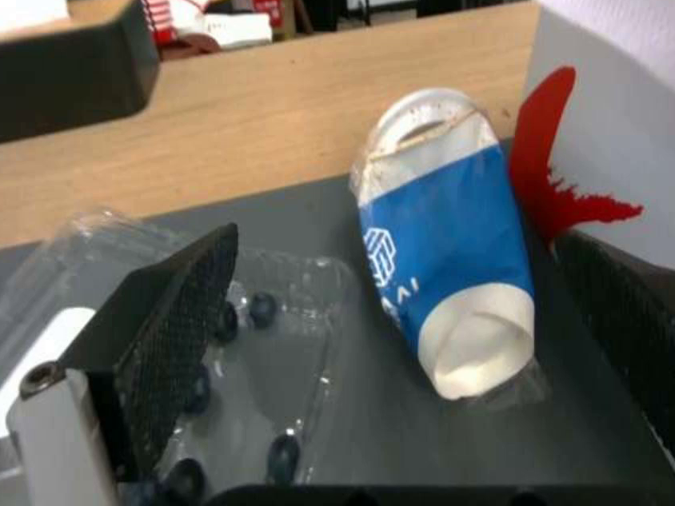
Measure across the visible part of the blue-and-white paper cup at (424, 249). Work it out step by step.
Physical size ~ 8.6 cm
Opposite edges: (368, 264), (521, 224)
Size in pixels = sqrt((521 - 368)**2 + (264 - 224)**2) = 158 px
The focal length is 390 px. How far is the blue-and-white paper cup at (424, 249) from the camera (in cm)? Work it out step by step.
Depth = focal length * physical size / size in pixels = 390 * 8.6 / 158 = 21.2 cm
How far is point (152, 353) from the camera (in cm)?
7.7
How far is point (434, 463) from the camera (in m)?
0.195
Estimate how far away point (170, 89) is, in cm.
45.3
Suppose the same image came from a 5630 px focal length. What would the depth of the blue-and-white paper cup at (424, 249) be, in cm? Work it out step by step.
Depth = focal length * physical size / size in pixels = 5630 * 8.6 / 158 = 306.4 cm
